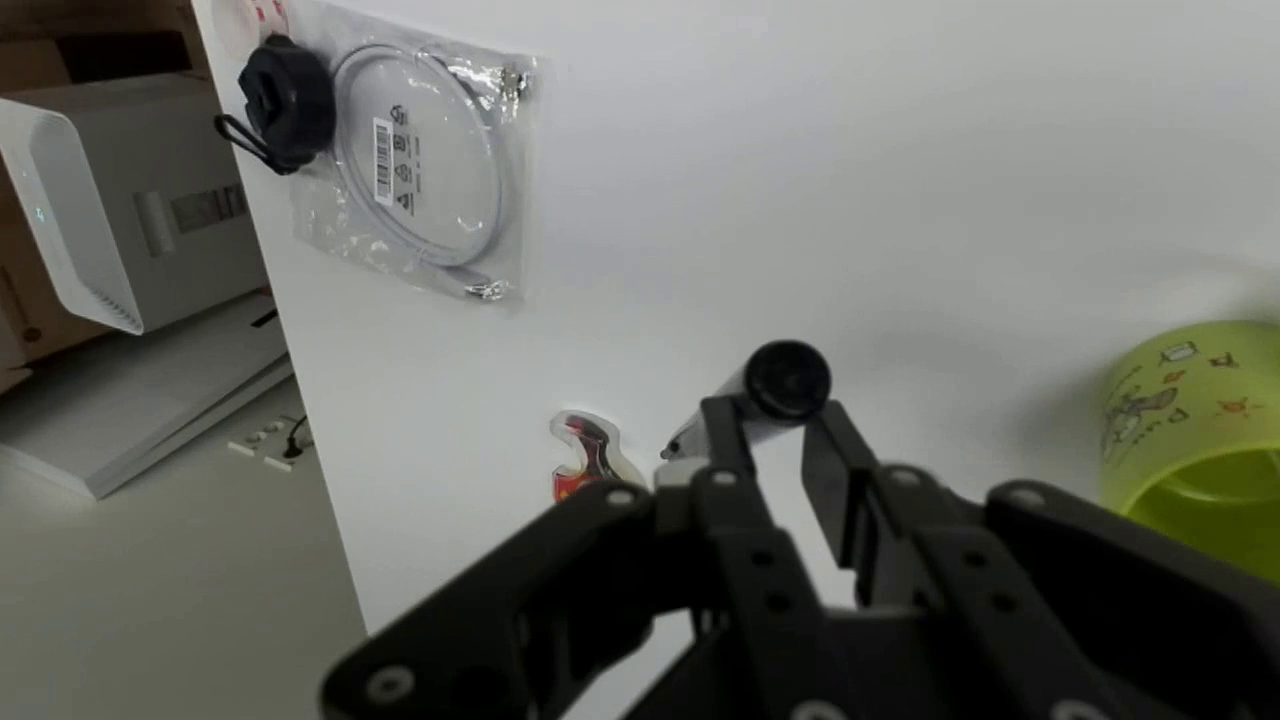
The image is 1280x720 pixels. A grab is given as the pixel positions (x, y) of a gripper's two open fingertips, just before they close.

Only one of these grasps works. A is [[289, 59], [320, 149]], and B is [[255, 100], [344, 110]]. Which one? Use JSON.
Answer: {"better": "B", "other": "too_narrow"}

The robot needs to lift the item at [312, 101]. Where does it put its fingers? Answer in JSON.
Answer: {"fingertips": [[271, 33], [321, 178]]}

